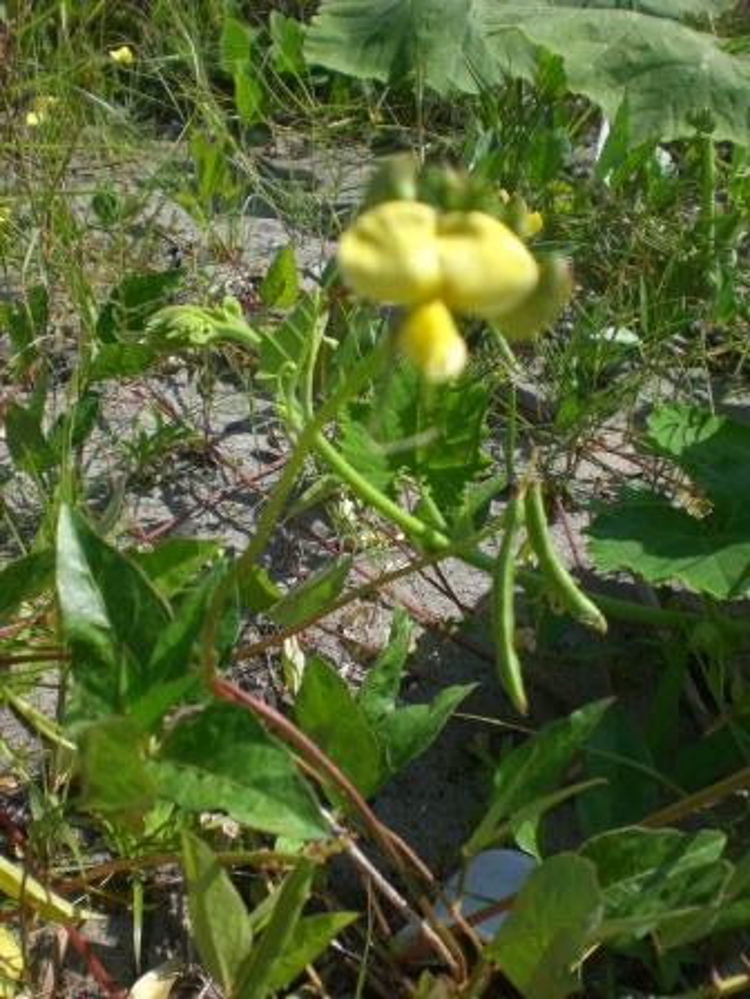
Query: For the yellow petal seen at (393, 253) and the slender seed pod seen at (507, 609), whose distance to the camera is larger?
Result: The slender seed pod
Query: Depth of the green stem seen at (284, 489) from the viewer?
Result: Roughly 38.8 cm
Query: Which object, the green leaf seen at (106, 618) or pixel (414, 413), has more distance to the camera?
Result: Pixel (414, 413)
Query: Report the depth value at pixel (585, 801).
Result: Roughly 49.4 cm
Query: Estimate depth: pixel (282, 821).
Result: Roughly 38.8 cm
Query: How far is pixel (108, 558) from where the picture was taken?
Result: Roughly 41.9 cm
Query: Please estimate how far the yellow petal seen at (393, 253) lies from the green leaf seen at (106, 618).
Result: Roughly 12.3 cm
